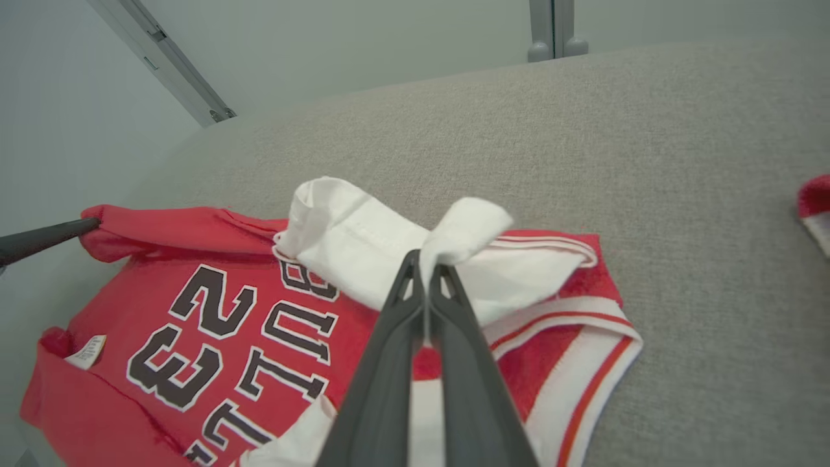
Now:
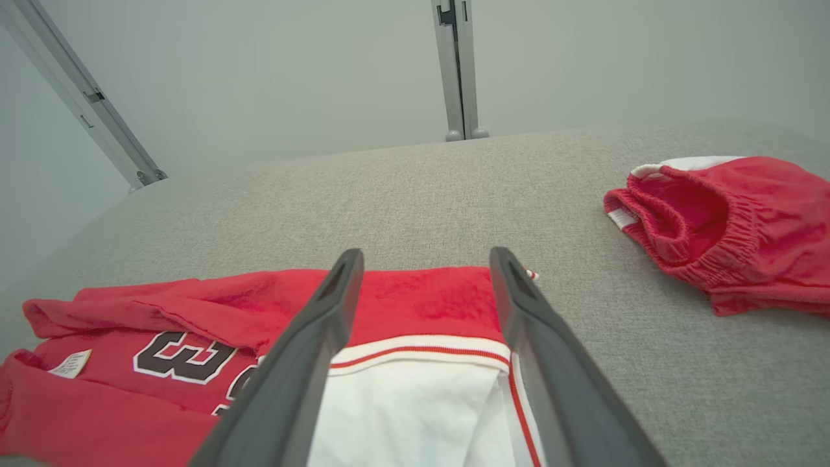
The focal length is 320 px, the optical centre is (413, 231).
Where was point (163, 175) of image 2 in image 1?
[232, 113]
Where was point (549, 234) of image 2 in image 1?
[677, 249]
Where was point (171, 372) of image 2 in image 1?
[155, 386]
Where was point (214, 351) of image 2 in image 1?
[198, 366]
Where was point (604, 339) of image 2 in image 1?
out of view
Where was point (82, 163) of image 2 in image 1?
[153, 106]
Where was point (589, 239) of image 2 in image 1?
[756, 269]
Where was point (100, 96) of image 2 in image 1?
[162, 34]
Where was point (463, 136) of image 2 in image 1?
[552, 50]
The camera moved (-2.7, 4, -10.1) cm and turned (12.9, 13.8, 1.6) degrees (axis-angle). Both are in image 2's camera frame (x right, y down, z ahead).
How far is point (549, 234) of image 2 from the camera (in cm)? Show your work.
Same point in image 1: (677, 249)
Lens distortion: small
With the camera's turn undone = (677, 249) rotated by (-12.9, -13.8, -1.6) degrees = (574, 310)
Disparity in y = 310 - 234 = 76 px
Pixels from centre = 310 - 231 = 79 px
Depth = (focal length × move down - pixels from centre × move ahead) / disparity = (320 × 4 - 79 × (-10.1)) / 76 = (1280 - (-797.9)) / 76 = 2077.9 / 76 = 27.3 cm
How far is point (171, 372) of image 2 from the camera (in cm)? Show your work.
Same point in image 1: (155, 386)
Lens distortion: too large to triangulate
Estimated depth ≈ 23.0 cm
